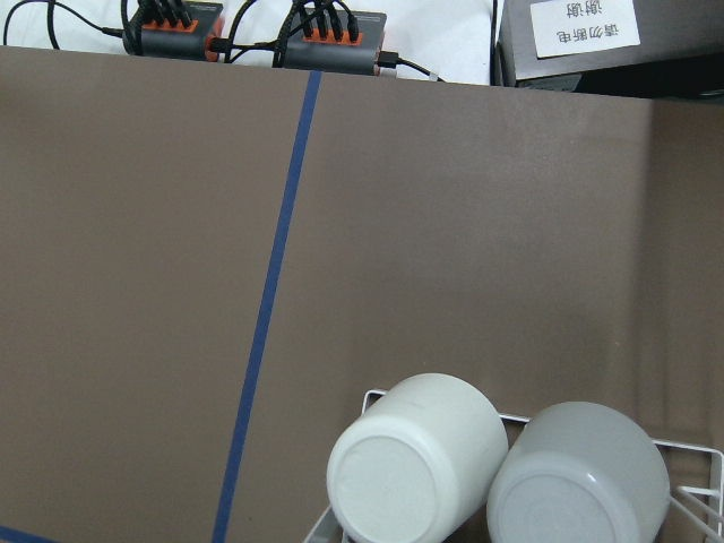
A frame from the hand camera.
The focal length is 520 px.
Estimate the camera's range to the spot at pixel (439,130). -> approx. 15.6 inches
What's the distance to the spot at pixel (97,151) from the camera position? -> approx. 17.4 inches
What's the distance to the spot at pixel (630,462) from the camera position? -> approx. 8.6 inches
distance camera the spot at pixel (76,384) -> approx. 16.3 inches
